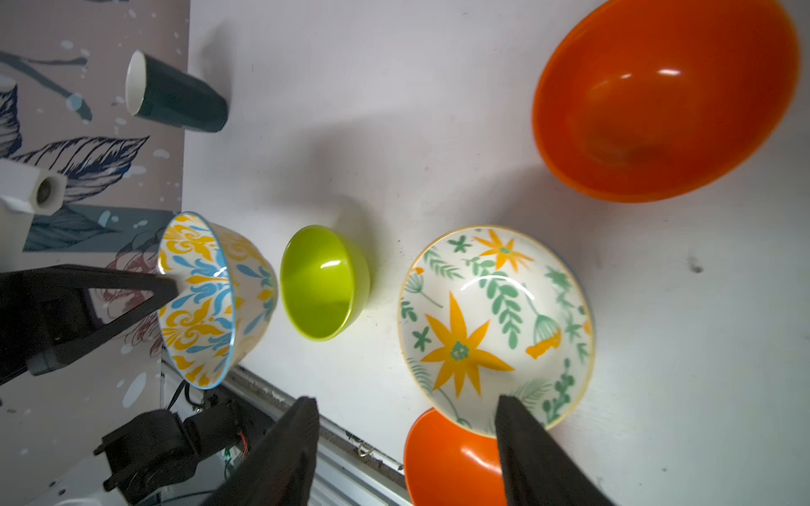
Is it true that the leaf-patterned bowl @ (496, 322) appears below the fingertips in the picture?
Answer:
No.
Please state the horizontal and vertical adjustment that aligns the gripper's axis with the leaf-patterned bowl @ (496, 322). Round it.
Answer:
3 inches to the right; 2 inches down.
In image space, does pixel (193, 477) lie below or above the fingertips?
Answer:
Below.
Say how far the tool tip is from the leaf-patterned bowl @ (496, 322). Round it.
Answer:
Approximately 5 inches.
